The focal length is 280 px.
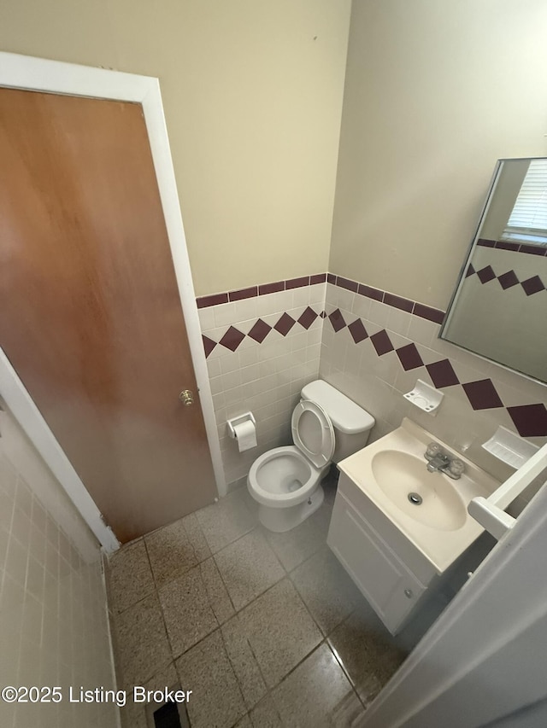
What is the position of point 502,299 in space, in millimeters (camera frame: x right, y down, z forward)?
(741, -207, 900)

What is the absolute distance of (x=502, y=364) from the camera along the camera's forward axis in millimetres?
910

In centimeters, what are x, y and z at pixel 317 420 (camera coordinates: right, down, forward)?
(25, 31, 155)

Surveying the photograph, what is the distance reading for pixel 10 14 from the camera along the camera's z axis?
647 mm

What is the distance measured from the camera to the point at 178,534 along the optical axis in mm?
1615

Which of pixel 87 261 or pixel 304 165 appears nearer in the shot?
pixel 87 261

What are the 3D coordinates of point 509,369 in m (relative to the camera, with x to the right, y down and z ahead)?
(0.76, 0.02, 0.90)

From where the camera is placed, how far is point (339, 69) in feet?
3.49

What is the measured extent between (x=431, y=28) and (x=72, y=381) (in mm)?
1624

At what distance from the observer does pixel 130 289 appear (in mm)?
1004

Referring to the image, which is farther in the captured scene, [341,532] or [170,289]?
[341,532]

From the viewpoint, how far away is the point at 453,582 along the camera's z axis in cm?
130

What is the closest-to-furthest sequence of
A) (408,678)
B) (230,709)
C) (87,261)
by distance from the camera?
(408,678)
(87,261)
(230,709)

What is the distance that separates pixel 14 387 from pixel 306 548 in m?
1.53

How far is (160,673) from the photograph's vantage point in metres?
1.15

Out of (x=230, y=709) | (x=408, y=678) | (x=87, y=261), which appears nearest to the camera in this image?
(x=408, y=678)

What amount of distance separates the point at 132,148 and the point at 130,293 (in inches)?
17.3

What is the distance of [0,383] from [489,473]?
1754mm

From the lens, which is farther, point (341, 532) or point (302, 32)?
point (341, 532)

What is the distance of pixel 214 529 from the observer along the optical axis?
5.38ft

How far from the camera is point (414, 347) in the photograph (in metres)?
1.15

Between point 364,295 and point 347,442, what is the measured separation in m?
0.75

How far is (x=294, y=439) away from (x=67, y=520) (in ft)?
3.78
